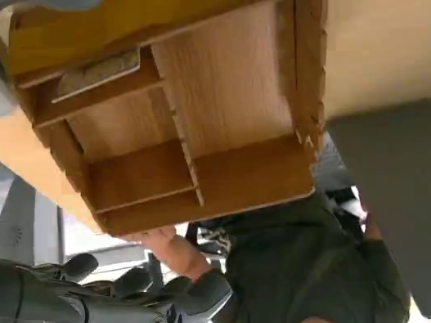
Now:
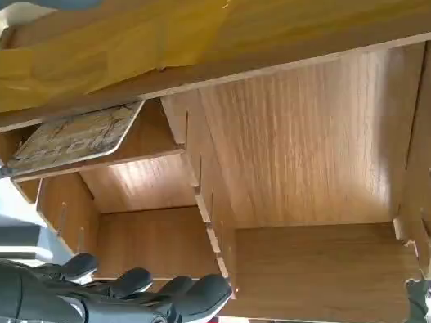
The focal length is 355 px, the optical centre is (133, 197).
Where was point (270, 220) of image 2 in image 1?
[217, 146]
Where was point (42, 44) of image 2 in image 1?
[49, 22]
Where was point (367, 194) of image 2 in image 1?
[277, 114]
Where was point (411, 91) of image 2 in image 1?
[291, 37]
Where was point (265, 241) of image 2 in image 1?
[216, 162]
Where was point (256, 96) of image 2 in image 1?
[200, 49]
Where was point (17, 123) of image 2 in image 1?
[43, 76]
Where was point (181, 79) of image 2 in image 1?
[162, 31]
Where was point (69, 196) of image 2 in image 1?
[67, 147]
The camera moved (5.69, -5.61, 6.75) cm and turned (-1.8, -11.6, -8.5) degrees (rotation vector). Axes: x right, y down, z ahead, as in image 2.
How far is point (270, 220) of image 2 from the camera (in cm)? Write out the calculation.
In image 1: (217, 146)
Lens distortion: small
Corrected for the turn = (217, 146) rotated by (1.8, 11.6, 8.5) degrees = (307, 150)
Shift in y = 150 − 220 = -70 px
Pixels from centre = 150 − 197 = -47 px
Depth = (focal length × move down − pixels from centre × move ahead) / shift = (355 × (-5.61) − (-47) × 6.75) / (-70) = (-1991.55 − (-317.25)) / (-70) = -1674.3 / (-70) = 23.9 cm
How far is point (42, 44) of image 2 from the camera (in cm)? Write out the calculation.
In image 1: (49, 22)
Lens distortion: small
Corrected for the turn = (49, 22) rotated by (1.8, 11.6, 8.5) degrees = (149, 6)
Shift in x = 149 − 42 = 107 px
Pixels from centre = 149 − 133 = 16 px
Depth = (focal length × move right − pixels from centre × move ahead) / shift = (355 × 5.69 − 16 × 6.75) / 107 = (2019.95 − 108) / 107 = 1911.95 / 107 = 17.9 cm
